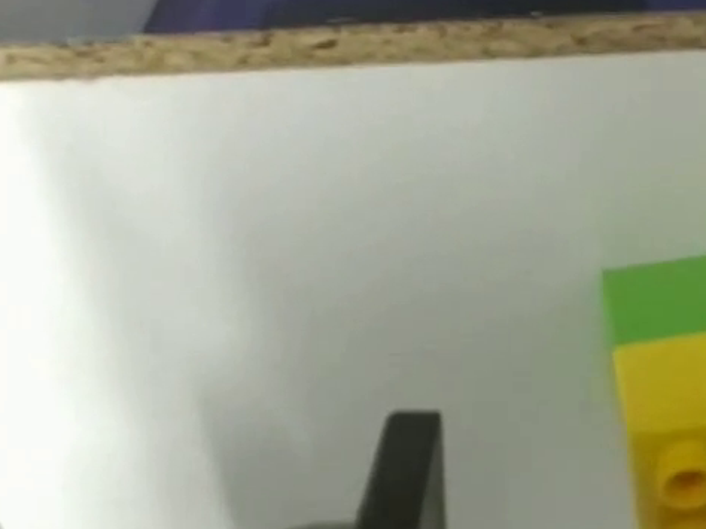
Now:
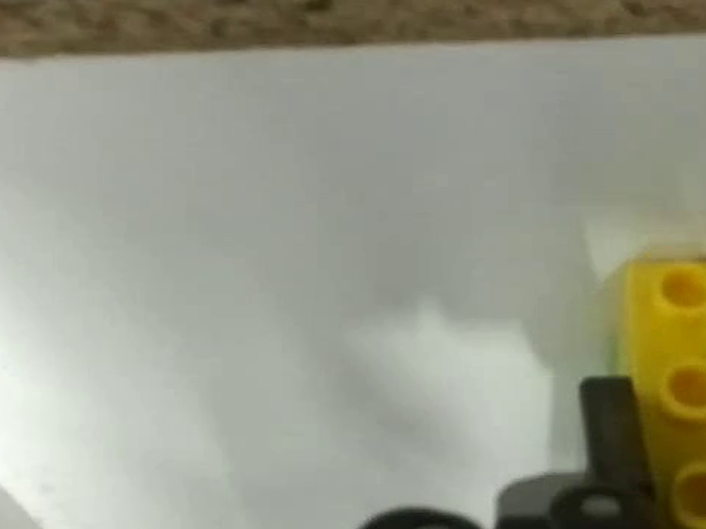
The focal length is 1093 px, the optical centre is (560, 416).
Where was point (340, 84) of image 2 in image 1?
[340, 104]
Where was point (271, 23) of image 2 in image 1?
[286, 55]
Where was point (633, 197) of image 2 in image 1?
[597, 226]
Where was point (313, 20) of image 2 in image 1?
[320, 53]
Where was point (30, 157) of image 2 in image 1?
[85, 179]
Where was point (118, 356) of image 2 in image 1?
[145, 408]
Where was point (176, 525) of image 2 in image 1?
out of view
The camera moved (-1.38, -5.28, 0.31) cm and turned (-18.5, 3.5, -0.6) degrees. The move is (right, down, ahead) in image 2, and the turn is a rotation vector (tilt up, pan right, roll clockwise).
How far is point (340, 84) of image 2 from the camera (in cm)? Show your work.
Match in image 1: (340, 104)
Lens distortion: small
With the camera's turn undone = (340, 104) rotated by (18.5, -3.5, 0.6) degrees = (232, -346)
Parallax in y = -346 − 84 = -430 px
Pixels from centre = -346 − 416 = -762 px
Depth = (focal length × move down − pixels from centre × move ahead) / parallax = (1093 × (-5.28) − (-762) × 0.31) / (-430) = (-5771.04 − (-236.22)) / (-430) = -5534.82 / (-430) = 12.9 cm
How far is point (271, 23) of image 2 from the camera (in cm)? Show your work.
Match in image 1: (286, 55)
Lens distortion: small
With the camera's turn undone = (286, 55) rotated by (18.5, -3.5, 0.6) degrees = (161, -418)
Parallax in y = -418 − 23 = -441 px
Pixels from centre = -418 − 416 = -834 px
Depth = (focal length × move down − pixels from centre × move ahead) / parallax = (1093 × (-5.28) − (-834) × 0.31) / (-441) = (-5771.04 − (-258.54)) / (-441) = -5512.5 / (-441) = 12.5 cm
